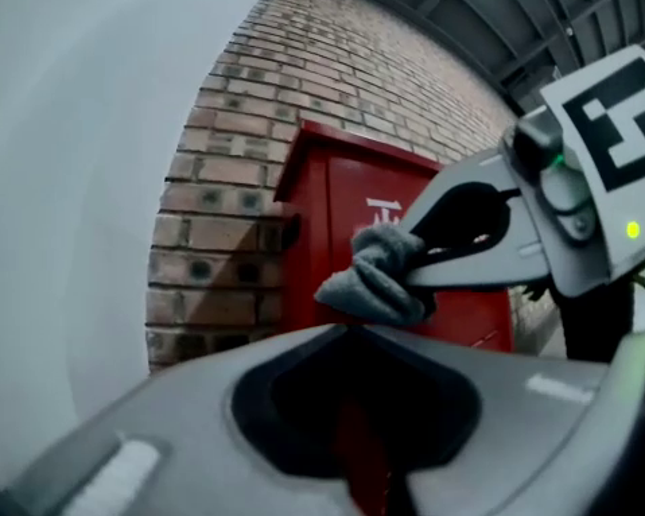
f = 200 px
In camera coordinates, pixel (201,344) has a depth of 288 millimetres.
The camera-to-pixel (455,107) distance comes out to 756 millimetres.
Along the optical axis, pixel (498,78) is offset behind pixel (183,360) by 1064 millimetres.
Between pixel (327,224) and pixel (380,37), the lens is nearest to pixel (327,224).
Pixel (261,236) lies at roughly 345 millimetres from the camera.
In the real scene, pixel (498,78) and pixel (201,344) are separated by 3406 millimetres, point to point.
